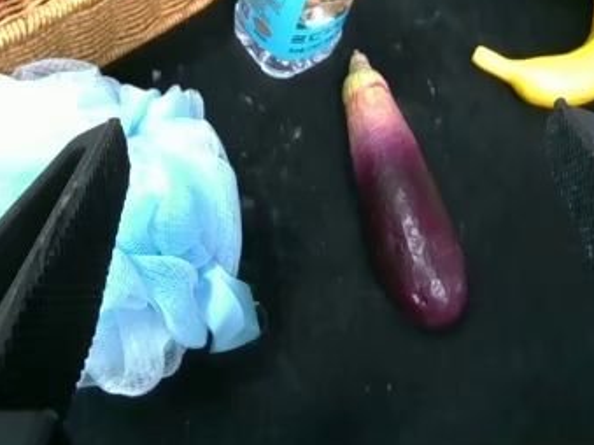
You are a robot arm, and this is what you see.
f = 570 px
How much length does the eggplant have?
15.9 cm
How broad is the eggplant?
3.9 cm
Estimate depth: the eggplant.
28.3 cm
What is the distance between the camera and the banana?
37.0 cm
How far would I have to move to get from the eggplant at x=419, y=261 to the banana at x=575, y=74 in a straight line?
18.4 cm
